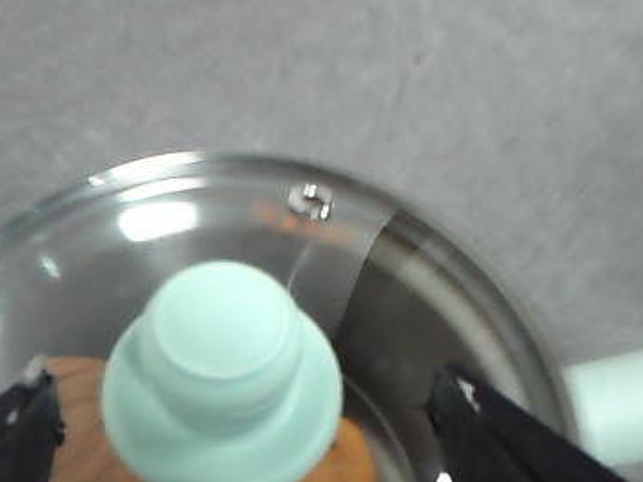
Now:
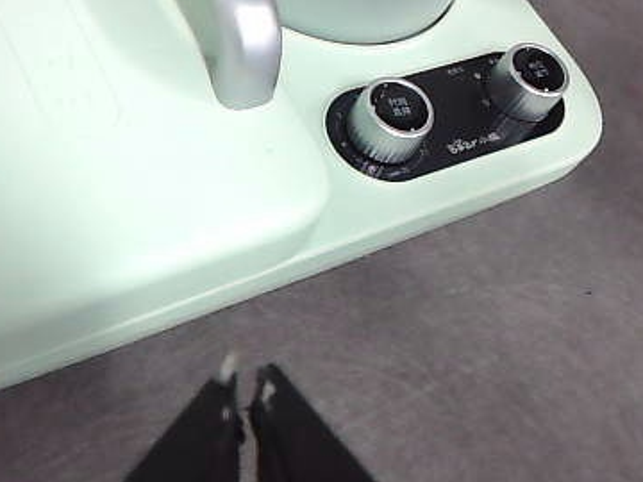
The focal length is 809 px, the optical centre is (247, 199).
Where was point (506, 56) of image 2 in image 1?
out of view
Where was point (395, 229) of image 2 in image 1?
out of view
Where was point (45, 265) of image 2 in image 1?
out of view
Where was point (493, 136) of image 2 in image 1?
out of view
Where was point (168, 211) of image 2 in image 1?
out of view
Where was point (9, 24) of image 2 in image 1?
out of view
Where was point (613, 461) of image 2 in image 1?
out of view
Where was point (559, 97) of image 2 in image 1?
out of view
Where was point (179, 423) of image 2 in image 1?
on the gripper
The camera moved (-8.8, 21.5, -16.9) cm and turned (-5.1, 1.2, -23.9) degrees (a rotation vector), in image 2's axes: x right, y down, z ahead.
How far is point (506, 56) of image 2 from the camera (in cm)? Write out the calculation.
Same point in image 1: out of view, so can't triangulate
Depth ≈ 38.5 cm
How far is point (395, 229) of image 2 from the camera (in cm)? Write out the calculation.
Same point in image 1: out of view, so can't triangulate
Depth ≈ 34.1 cm
